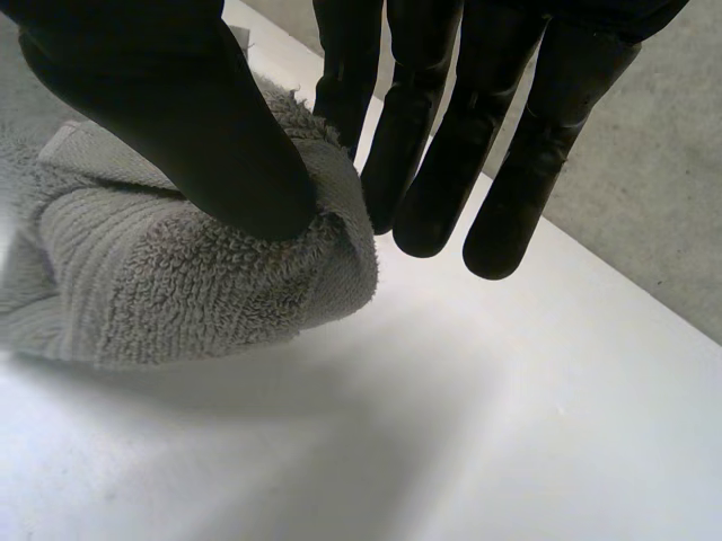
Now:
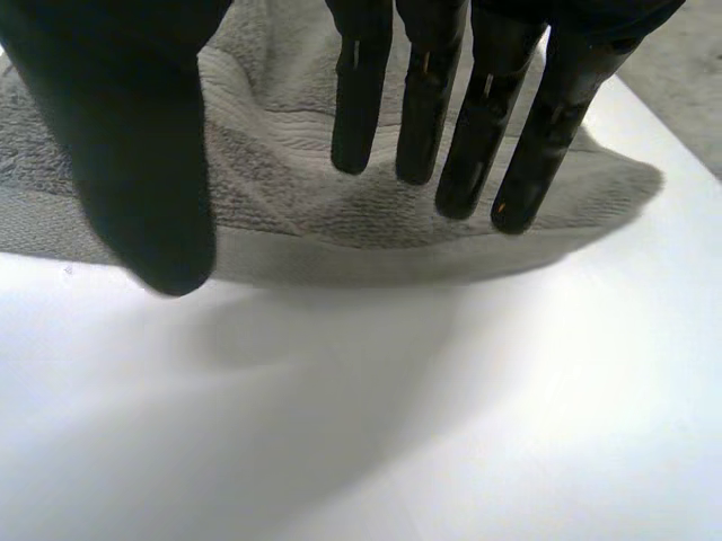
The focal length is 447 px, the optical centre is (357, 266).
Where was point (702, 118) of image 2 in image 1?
[566, 206]
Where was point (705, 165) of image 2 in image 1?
[579, 241]
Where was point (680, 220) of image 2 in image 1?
[582, 301]
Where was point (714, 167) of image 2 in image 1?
[586, 242]
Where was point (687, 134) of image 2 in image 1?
[559, 219]
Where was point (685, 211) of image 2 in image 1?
[582, 291]
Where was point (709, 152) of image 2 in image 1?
[579, 231]
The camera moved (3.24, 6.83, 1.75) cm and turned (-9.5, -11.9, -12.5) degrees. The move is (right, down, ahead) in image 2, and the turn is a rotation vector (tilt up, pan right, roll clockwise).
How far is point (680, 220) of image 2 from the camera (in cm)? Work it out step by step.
In image 1: (582, 301)
Lens distortion: small
Corrected for the turn = (582, 301) rotated by (9.5, 11.9, 12.5) degrees = (704, 292)
Shift in y = 292 − 220 = 72 px
Pixels from centre = 292 − 266 = 26 px
Depth = (focal length × move down − pixels from centre × move ahead) ÷ shift = (447 × 6.83 − 26 × 1.75) ÷ 72 = (3053.01 − 45.5) ÷ 72 = 3007.51 ÷ 72 = 41.8 cm
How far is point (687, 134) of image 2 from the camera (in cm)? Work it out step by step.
In image 1: (559, 219)
Lens distortion: small
Corrected for the turn = (559, 219) rotated by (9.5, 11.9, 12.5) degrees = (707, 195)
Shift in y = 195 − 134 = 61 px
Pixels from centre = 195 − 266 = -71 px
Depth = (focal length × move down − pixels from centre × move ahead) ÷ shift = (447 × 6.83 − (-71) × 1.75) ÷ 61 = (3053.01 − (-124.25)) ÷ 61 = 3177.26 ÷ 61 = 52.1 cm
